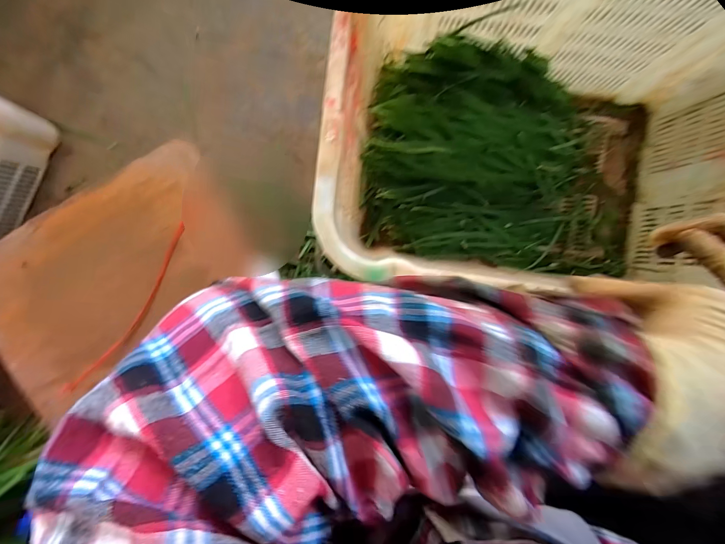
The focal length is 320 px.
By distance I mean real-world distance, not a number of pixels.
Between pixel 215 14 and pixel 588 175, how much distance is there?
0.83m

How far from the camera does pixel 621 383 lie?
12.2 centimetres

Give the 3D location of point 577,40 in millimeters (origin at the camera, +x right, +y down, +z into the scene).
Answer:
(363, -392, 547)

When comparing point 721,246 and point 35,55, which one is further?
point 35,55

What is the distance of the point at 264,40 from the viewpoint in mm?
652

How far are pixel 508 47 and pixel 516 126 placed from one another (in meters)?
0.13

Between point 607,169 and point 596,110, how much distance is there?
0.12 m

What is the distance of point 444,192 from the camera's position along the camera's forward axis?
64.6 cm

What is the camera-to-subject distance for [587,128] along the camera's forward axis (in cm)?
66.2

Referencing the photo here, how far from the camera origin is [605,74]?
0.61m

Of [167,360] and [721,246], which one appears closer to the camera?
[167,360]

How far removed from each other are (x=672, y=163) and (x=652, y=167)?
0.04m

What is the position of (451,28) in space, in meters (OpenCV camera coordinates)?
(0.151, -0.414, 0.550)

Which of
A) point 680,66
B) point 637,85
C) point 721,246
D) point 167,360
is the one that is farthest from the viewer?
point 637,85

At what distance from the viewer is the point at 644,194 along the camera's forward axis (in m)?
0.65

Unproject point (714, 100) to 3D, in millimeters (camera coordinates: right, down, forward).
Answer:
(590, -288, 543)

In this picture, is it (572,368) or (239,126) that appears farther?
(239,126)

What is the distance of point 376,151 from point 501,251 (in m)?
0.33

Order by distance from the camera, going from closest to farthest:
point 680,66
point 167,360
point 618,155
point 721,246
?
point 167,360
point 721,246
point 680,66
point 618,155

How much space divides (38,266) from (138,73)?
451mm

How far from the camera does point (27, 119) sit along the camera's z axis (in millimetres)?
599

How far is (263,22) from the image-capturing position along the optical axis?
0.65 meters

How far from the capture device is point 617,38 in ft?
1.76
